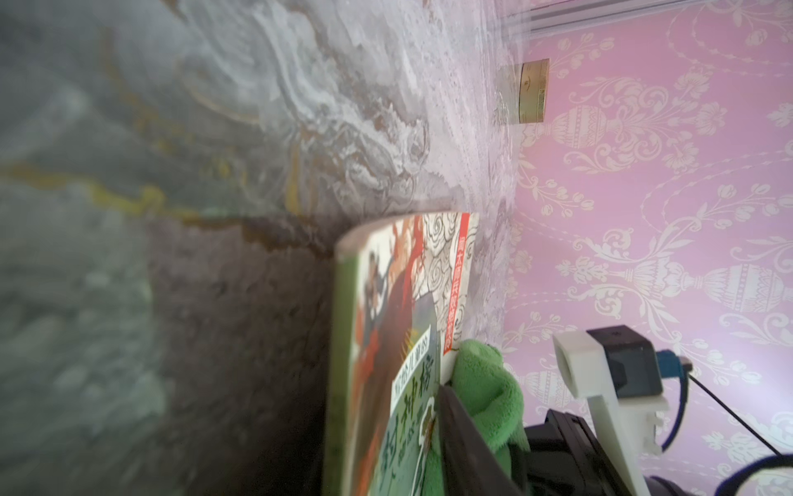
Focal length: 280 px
**Question:** Is the green cloth at pixel 485,386 placed to the left of the hand?
(A) No
(B) Yes
**Answer:** A

**Question:** Say whether the book at pixel 403,259 appears up or down from the green cloth at pixel 485,386 in the image.
(A) down
(B) up
**Answer:** B

**Question:** Which way does the book at pixel 403,259 need to move relative to the camera to reach the green cloth at pixel 485,386, farther or closer?
(A) closer
(B) farther
**Answer:** B

